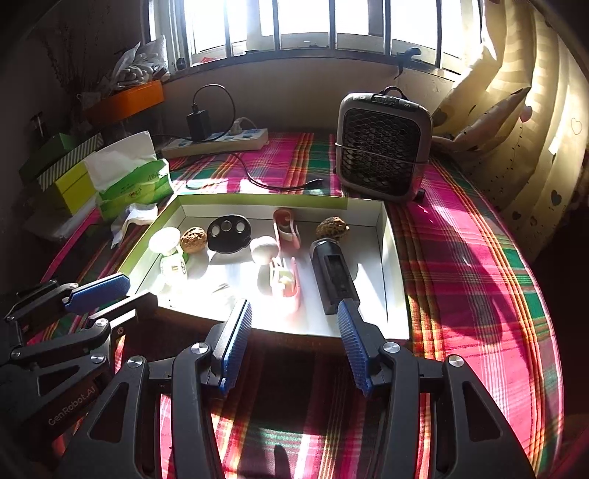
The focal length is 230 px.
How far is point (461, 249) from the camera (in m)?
0.214
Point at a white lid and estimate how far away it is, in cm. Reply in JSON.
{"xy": [164, 241], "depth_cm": 19.3}
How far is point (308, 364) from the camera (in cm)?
14.6
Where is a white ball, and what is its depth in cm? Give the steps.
Pixel: (264, 248)
Endpoints: (262, 236), (267, 264)
Size in pixels = √((267 - 262)² + (264 - 236)²) = 28 px
Actual size ≈ 2.5 cm
Distance from the camera = focal length · actual size / size in pixels = 230 · 2.5 / 28 = 20.5 cm
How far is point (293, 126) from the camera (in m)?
0.541
